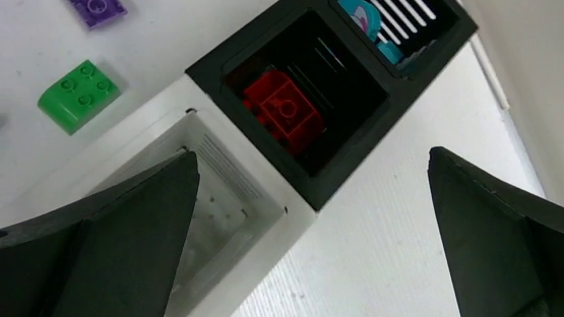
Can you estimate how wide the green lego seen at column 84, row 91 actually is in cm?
4.6

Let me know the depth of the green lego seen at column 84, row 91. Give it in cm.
29.2

